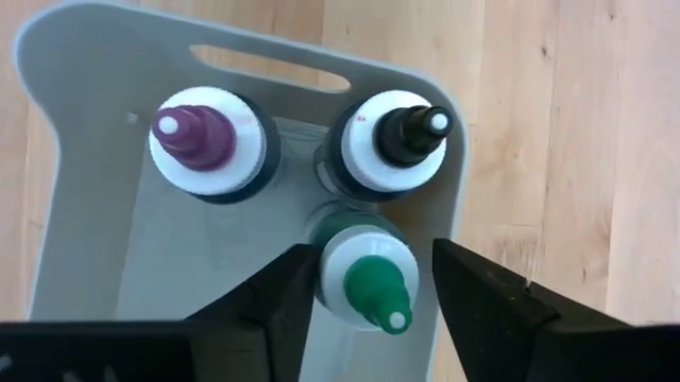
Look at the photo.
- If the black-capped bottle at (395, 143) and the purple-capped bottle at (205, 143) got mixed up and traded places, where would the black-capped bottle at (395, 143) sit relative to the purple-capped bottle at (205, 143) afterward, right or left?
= left
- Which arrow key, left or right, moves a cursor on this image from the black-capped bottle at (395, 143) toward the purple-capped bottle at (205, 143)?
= left
